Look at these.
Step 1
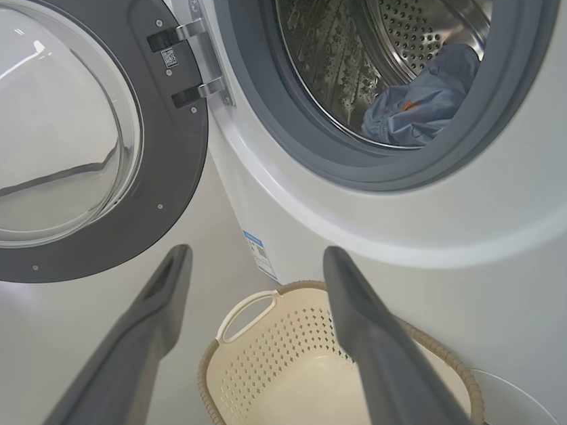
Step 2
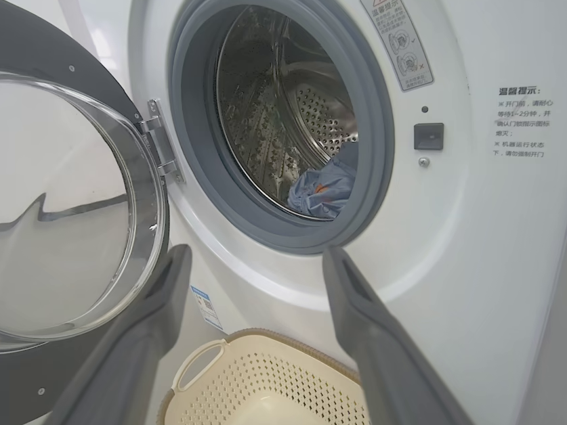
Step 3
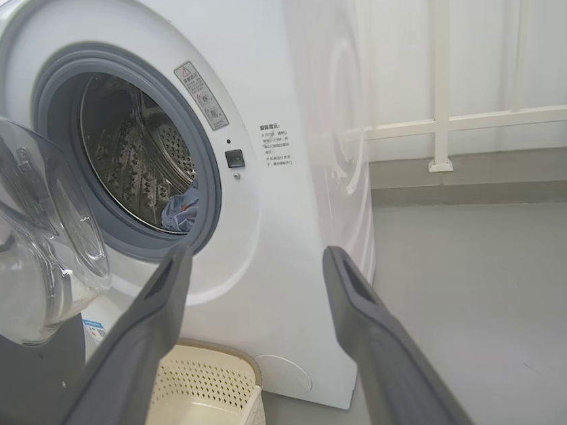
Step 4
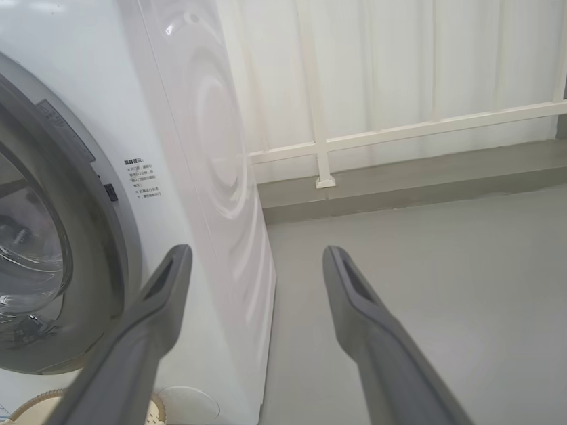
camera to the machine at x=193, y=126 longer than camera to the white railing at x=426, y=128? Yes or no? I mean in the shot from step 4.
no

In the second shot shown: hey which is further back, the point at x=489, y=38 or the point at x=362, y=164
the point at x=362, y=164

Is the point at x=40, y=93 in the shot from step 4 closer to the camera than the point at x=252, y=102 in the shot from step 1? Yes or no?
yes

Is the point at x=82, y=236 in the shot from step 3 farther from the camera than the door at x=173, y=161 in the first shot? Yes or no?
no

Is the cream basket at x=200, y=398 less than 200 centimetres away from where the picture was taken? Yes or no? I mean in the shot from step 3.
yes

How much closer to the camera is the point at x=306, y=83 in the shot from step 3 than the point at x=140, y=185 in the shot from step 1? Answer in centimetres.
11.5 centimetres

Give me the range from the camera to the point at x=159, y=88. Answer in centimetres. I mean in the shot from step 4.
~36.0 centimetres

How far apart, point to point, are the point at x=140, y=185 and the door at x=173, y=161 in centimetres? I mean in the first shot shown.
~6.0 centimetres

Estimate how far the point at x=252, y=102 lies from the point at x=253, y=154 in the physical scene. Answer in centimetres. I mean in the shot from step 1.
~8.5 centimetres

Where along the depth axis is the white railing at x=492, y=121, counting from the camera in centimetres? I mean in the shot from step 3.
~119.4 centimetres

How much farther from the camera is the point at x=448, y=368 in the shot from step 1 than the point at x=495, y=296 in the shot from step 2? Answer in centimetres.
6.7 centimetres

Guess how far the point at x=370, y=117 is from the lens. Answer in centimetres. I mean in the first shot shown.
~48.7 centimetres

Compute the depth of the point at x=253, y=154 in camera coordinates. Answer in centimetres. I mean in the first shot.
~51.5 centimetres

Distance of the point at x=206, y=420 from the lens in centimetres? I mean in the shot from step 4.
~56.0 centimetres

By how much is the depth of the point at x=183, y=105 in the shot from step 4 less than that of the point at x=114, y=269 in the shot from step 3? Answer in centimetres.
17.6 centimetres

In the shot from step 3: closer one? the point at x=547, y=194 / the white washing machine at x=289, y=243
the white washing machine at x=289, y=243

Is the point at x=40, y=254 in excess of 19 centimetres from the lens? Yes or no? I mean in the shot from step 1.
yes

